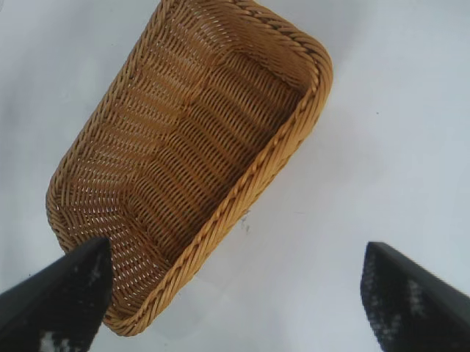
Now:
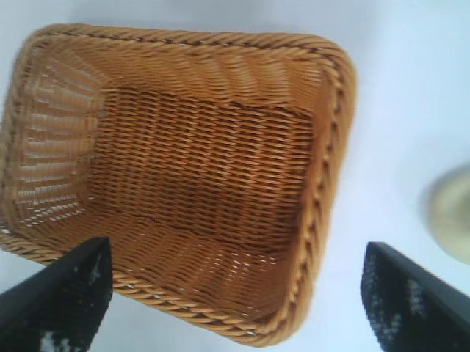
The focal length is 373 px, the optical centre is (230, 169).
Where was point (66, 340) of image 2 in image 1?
on the gripper
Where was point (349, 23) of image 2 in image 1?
[418, 81]
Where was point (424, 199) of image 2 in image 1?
out of view
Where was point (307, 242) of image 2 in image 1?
hidden
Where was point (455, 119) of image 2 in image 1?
out of view
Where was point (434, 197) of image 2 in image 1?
out of view
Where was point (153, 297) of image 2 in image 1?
out of view
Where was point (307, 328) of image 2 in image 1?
out of view
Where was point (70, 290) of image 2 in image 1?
on the gripper
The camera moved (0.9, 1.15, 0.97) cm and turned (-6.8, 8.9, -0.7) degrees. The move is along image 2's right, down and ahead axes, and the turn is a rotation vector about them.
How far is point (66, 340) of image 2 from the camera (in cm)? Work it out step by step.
Same point in image 1: it moves with the camera, so can't triangulate
Depth by eye ≈ 9.3 cm
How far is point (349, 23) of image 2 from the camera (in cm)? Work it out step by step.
Same point in image 1: (418, 81)
Lens distortion: small
With the camera's turn undone = (418, 81) rotated by (6.8, -8.9, 0.7) degrees = (356, 42)
Parallax in y = 42 - 23 = 19 px
Pixels from centre = 42 - 169 = -127 px
Depth = (focal length * move down - pixels from centre * move ahead) / parallax = (373 * 1.15 - (-127) * 0.97) / 19 = (428.95 - (-123.19)) / 19 = 552.14 / 19 = 29.1 cm
